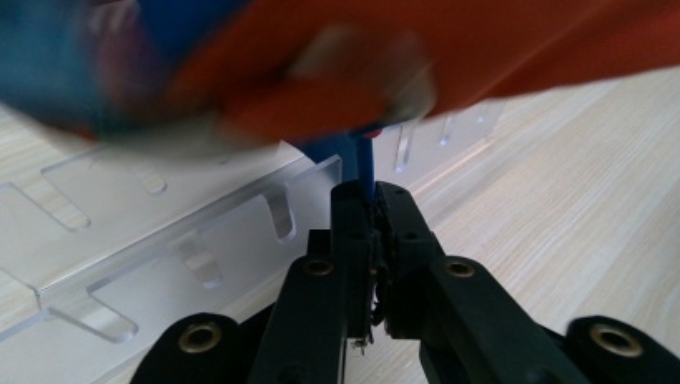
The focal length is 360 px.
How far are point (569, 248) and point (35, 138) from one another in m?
0.36

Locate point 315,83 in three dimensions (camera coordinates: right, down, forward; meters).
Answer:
(-0.005, -0.021, 0.069)

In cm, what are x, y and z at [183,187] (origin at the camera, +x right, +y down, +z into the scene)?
(-8.8, -0.3, 20.2)

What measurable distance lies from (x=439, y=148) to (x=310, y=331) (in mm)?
192

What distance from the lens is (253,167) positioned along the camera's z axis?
232 millimetres

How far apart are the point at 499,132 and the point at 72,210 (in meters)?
0.28

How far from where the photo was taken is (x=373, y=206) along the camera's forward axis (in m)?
0.11

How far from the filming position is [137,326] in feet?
0.47

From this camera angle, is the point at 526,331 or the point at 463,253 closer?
the point at 526,331

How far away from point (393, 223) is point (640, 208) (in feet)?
0.79

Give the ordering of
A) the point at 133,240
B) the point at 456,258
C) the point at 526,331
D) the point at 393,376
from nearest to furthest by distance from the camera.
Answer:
the point at 526,331 < the point at 456,258 < the point at 393,376 < the point at 133,240

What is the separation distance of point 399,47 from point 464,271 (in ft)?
0.15

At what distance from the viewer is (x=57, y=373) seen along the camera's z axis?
13.0 centimetres

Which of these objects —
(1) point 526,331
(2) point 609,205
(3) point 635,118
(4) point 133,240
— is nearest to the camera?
(1) point 526,331

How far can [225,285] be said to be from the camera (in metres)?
0.17

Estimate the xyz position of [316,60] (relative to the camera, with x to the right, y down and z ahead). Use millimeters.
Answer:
(-4, -23, 64)

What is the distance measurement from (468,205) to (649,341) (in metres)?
0.18

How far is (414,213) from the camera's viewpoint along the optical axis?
94 millimetres

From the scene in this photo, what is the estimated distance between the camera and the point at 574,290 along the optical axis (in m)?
0.20

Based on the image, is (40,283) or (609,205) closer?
(40,283)

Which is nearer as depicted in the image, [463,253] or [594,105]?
[463,253]

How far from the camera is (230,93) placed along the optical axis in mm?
67

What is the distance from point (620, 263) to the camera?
0.691 ft
